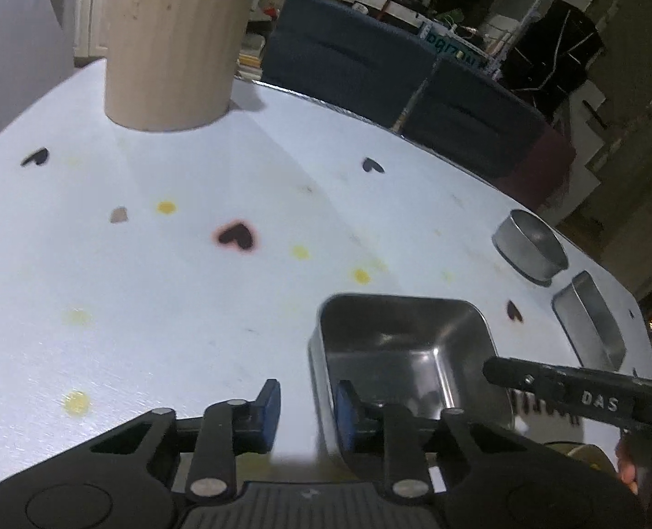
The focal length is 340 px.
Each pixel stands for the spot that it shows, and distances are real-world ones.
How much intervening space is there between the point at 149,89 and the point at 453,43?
1646mm

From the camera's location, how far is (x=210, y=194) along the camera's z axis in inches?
9.88

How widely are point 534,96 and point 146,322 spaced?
1.905 metres

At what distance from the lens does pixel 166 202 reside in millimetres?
232

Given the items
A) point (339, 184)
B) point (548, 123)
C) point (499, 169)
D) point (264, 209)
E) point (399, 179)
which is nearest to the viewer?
point (264, 209)

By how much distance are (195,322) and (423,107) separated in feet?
2.461

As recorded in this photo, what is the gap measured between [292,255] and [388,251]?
0.087 meters

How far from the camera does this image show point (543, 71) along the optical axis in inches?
49.07

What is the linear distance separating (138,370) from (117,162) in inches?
7.08

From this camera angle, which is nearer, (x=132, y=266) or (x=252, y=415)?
(x=252, y=415)

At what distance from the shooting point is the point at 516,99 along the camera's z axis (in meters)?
0.696

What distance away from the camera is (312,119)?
1.234 feet

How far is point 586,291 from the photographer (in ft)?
1.192

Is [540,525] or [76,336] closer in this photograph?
[540,525]

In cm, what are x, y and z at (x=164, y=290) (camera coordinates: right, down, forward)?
(-9.8, 1.4, 19.2)

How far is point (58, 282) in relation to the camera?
0.165 metres

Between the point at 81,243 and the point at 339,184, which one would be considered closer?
the point at 81,243

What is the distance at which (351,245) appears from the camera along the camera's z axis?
27.3 centimetres

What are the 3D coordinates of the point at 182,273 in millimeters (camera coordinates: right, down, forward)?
(-90, 4, 203)

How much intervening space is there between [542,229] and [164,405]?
0.439 meters

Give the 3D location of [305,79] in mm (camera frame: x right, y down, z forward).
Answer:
(-43, -442, 726)

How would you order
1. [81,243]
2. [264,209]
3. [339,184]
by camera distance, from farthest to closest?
1. [339,184]
2. [264,209]
3. [81,243]

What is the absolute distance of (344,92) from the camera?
72.3 cm
